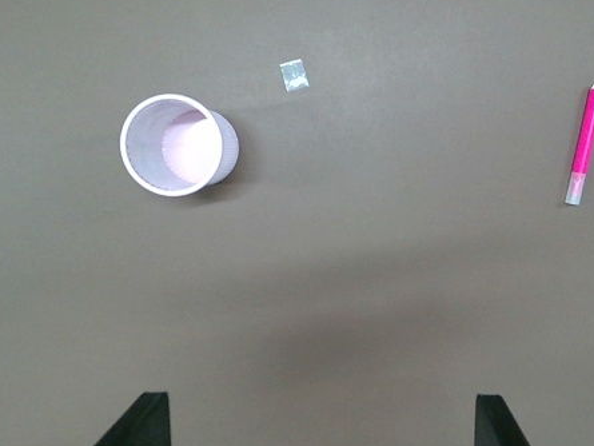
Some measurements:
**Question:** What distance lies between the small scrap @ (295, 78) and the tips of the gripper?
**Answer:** 42.6 cm.

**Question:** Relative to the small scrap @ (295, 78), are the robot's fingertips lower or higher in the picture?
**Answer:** Lower.

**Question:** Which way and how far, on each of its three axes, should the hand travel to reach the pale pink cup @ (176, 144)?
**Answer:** Left 17.3 cm; up 9.6 cm; forward 37.0 cm.

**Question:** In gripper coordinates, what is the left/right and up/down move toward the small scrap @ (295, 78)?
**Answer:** Left 5.4 cm; up 16.6 cm.

